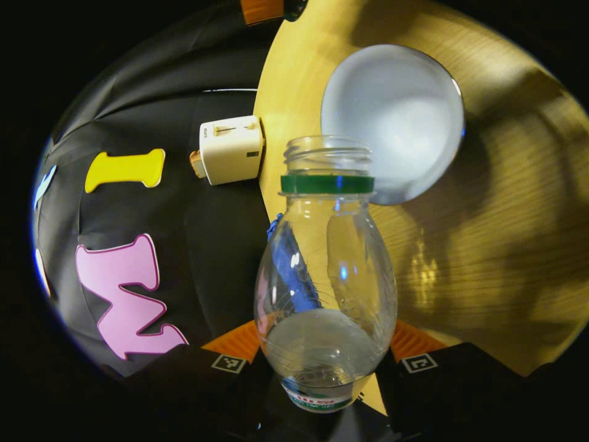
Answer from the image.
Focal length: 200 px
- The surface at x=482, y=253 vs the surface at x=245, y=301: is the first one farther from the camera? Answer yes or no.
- No.
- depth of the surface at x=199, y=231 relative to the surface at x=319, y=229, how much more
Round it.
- 0.40 m.
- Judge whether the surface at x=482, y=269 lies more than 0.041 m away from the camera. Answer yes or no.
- Yes.
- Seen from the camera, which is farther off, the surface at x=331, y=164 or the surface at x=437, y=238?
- The surface at x=437, y=238.
